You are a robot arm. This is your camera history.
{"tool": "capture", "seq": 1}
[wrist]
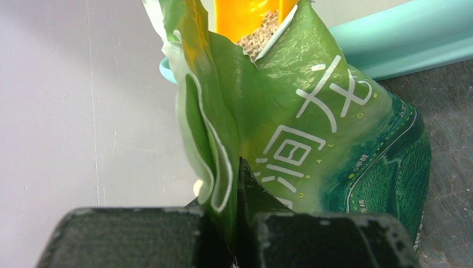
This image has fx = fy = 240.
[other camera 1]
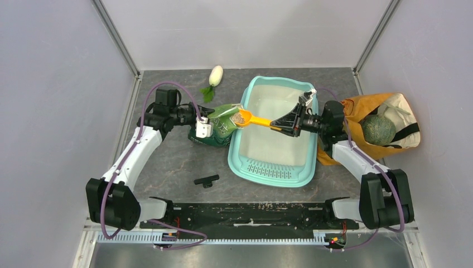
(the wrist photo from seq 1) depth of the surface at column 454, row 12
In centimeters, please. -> Approximately 15.2 centimetres.
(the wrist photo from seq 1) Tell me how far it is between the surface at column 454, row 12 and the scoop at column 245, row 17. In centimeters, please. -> Approximately 13.4 centimetres.
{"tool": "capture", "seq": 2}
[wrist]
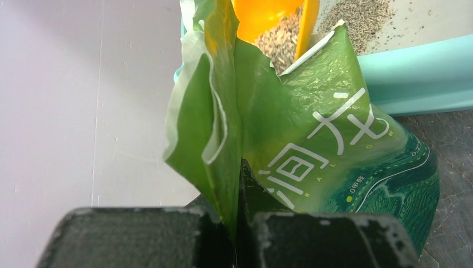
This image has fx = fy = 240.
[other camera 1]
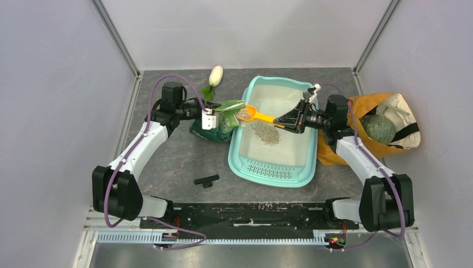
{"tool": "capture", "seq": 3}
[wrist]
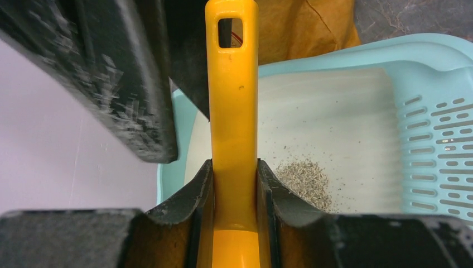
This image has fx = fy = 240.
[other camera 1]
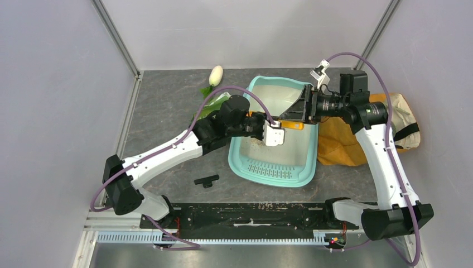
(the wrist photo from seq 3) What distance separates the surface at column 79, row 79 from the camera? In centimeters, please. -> Approximately 7.7 centimetres.
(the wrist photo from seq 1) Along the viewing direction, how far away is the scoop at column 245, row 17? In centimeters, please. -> Approximately 17.2 centimetres.
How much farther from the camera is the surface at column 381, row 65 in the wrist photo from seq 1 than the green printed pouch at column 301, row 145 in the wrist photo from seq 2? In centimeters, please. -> 5.7 centimetres.
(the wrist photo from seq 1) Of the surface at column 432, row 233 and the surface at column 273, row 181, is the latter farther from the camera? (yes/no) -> No.
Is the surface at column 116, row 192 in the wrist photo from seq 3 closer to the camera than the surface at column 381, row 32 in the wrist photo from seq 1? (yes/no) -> No.
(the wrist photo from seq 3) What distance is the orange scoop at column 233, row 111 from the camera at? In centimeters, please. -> Approximately 10.8 centimetres.
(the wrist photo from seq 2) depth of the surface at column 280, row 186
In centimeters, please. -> Approximately 15.6 centimetres.
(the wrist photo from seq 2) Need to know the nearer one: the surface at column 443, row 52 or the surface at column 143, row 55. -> The surface at column 443, row 52.
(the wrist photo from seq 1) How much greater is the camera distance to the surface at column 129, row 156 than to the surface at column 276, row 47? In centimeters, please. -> Approximately 39.2 centimetres.
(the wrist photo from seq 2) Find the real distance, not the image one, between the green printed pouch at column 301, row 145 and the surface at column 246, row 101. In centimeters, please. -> Approximately 4.2 centimetres.
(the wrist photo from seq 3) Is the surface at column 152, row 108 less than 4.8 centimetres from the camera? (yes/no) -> No.
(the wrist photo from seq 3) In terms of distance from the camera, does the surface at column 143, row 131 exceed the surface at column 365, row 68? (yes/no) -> No.
